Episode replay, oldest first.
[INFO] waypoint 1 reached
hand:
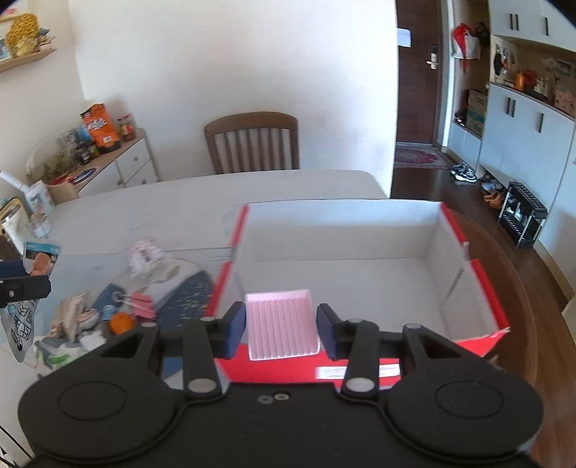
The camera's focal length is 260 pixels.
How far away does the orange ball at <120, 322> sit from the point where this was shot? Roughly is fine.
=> 31 cm
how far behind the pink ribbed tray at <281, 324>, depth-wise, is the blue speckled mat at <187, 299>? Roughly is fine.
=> 23 cm
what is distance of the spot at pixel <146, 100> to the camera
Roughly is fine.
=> 105 cm
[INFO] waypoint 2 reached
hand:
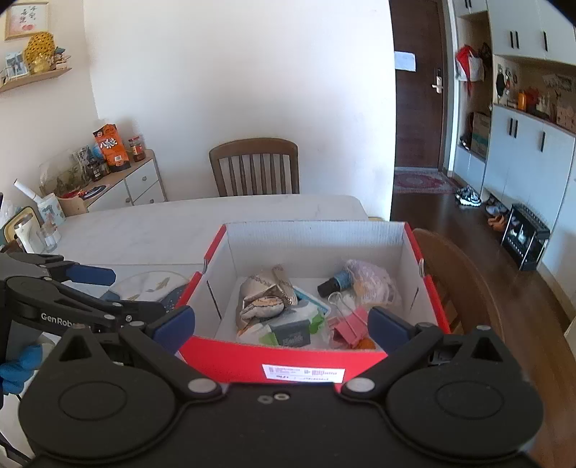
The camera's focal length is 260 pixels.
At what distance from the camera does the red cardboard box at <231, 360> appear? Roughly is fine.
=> 23 cm
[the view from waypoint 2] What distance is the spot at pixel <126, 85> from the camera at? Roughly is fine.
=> 105 cm
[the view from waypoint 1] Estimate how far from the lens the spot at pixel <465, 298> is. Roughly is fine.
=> 24 cm
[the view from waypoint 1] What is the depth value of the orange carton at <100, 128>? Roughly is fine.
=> 94 cm
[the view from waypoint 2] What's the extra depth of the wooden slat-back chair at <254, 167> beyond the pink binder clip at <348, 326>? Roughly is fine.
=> 96 cm
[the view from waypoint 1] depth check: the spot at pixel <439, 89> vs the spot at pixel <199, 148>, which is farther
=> the spot at pixel <439, 89>
